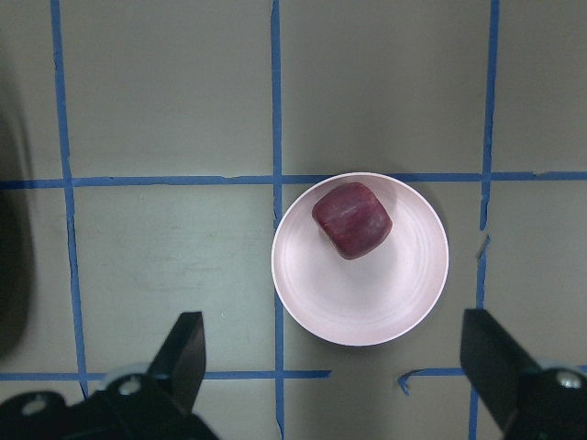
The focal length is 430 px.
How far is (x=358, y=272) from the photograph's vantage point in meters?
0.501

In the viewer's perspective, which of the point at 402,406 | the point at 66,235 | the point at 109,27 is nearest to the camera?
the point at 109,27

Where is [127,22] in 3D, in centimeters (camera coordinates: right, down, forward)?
(-18.8, -21.2, 46.3)

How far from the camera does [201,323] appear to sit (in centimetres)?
14.2

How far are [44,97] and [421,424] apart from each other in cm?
58.5

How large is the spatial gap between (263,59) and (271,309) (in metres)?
0.285

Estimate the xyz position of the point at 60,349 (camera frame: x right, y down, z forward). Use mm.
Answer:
(-289, 157, 512)

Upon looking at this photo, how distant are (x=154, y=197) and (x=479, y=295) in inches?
15.59

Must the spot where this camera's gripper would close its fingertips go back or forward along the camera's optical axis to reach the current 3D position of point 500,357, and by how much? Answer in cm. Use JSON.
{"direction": "back", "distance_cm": 4.3}

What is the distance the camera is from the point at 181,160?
0.484m

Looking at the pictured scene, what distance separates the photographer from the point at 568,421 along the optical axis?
3.27 inches

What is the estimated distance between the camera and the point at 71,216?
0.491 m

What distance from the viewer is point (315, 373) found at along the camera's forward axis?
520mm

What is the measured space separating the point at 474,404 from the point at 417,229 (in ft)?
0.772

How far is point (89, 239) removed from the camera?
1.623 feet

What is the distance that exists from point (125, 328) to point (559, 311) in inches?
20.45

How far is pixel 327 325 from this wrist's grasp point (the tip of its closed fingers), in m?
0.352

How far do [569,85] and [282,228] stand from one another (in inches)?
14.08

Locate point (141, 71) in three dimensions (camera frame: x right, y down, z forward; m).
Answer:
(-0.175, -0.162, 0.470)

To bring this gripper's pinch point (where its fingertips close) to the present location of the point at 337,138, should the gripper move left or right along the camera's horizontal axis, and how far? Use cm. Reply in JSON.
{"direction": "right", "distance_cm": 3.0}

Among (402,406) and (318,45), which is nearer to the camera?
(318,45)

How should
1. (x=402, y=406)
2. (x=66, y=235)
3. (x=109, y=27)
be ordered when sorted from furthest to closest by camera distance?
(x=402, y=406) > (x=66, y=235) > (x=109, y=27)

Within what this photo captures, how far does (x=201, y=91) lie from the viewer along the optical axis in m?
0.474

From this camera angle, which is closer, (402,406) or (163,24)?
(163,24)

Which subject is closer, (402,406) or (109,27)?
(109,27)

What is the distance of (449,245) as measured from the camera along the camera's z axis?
0.500 metres

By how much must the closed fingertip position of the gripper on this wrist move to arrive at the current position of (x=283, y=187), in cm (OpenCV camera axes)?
(-3.1, -7.4, 33.1)
